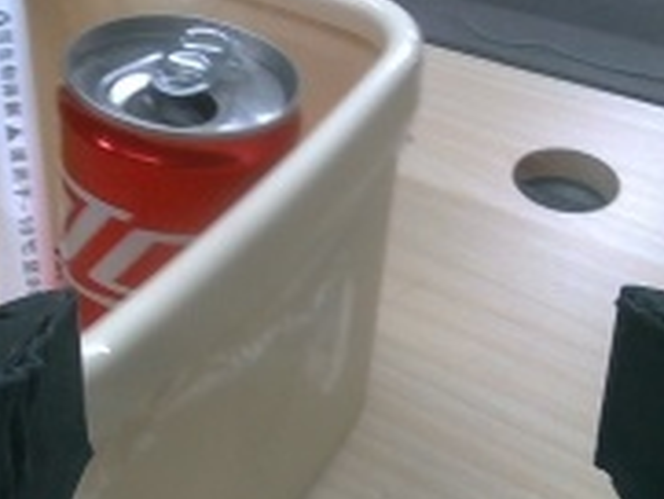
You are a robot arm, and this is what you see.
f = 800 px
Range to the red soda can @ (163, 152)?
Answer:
18.0 cm.
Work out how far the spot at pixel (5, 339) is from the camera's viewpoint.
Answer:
8.1 cm.
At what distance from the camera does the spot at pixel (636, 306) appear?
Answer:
9.4 cm.
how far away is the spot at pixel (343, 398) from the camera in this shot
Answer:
26.7 cm.
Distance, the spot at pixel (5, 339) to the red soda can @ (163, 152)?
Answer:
10.4 cm.
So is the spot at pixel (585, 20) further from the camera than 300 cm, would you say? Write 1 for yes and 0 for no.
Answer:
0
